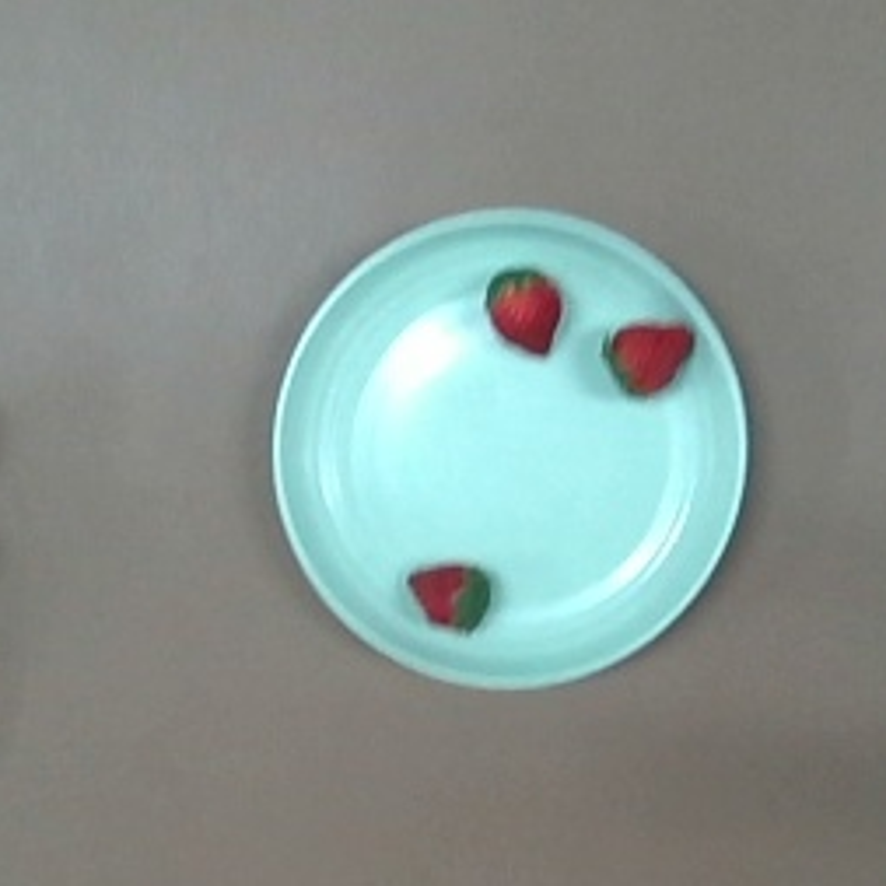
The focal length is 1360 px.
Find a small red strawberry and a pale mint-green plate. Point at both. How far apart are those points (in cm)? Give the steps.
Small red strawberry: at (457, 593), depth ≈ 58.4 cm
Pale mint-green plate: at (435, 439), depth ≈ 59.1 cm
Gap across the image ≈ 6.8 cm
Depth gap = 59.1 - 58.4 = 0.7 cm
Total distance = √(gap across the image² + depth gap²) = √(6.8² + 0.7²) = 6.8 cm
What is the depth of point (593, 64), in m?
0.563
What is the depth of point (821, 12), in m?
0.553
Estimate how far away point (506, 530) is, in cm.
59.7
